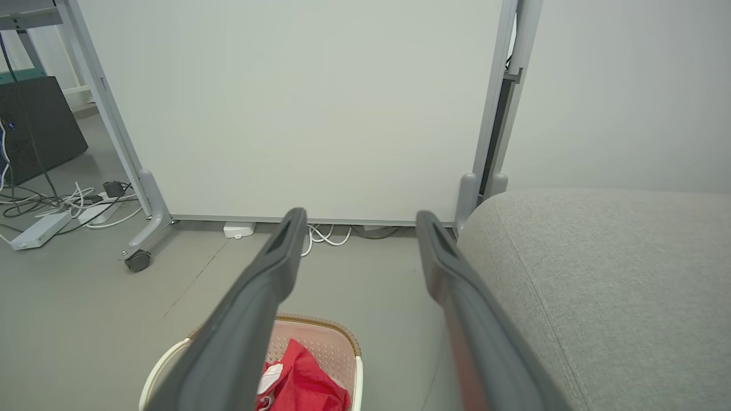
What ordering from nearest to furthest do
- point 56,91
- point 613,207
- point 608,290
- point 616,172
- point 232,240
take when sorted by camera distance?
point 608,290 → point 613,207 → point 616,172 → point 232,240 → point 56,91

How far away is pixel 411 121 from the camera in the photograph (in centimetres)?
67.6

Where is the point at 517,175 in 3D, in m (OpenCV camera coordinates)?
(0.407, -0.075, 0.727)

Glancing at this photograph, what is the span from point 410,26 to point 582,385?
632 millimetres

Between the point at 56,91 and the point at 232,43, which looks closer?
the point at 232,43

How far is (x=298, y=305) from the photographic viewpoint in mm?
678

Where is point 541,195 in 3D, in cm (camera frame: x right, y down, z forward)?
(27.9, -1.3, 43.0)

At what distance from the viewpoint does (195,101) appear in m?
0.693

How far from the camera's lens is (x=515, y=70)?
0.598 metres

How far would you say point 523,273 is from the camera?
1.022 feet

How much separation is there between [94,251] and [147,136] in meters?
0.448

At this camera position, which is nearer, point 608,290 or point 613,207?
point 608,290

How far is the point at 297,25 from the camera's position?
0.588 meters

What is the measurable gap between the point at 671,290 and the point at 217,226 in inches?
42.24

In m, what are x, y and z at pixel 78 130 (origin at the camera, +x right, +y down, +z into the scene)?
(-1.802, -0.466, 1.680)

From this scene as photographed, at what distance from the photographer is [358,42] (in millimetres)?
596

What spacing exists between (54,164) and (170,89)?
5.090ft

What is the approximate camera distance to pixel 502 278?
1.090 ft

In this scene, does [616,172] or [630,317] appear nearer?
[630,317]

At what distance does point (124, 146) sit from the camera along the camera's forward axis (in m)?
0.789

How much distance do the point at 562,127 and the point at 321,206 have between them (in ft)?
2.144

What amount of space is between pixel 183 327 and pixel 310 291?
30.0cm

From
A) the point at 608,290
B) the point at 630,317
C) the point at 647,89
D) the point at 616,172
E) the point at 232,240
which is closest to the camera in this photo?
the point at 630,317
